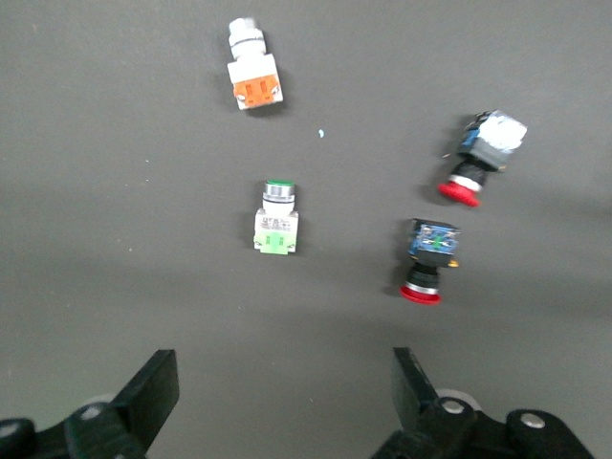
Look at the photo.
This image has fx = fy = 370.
Which is farther from the spot the photo was taken from, the surface at x=595, y=441 or the surface at x=65, y=15? Tell me briefly.
Answer:
The more distant is the surface at x=595, y=441.
Of the two, the surface at x=454, y=421 and the surface at x=446, y=139, which one is farther back? Tell me briefly.
Answer:
The surface at x=446, y=139.
Which is nearest the camera out of the surface at x=20, y=422 and the surface at x=581, y=361? Tell me briefly.
Answer:
The surface at x=20, y=422 is the nearer one.
Where along the depth axis is the surface at x=545, y=185, counting from the camera? Tell me briefly.
Answer:
Depth: 34.8 cm.
Quick check: how far is the surface at x=545, y=185 from the surface at x=595, y=441? Tell me briefly.
Answer:
Roughly 31.6 cm.
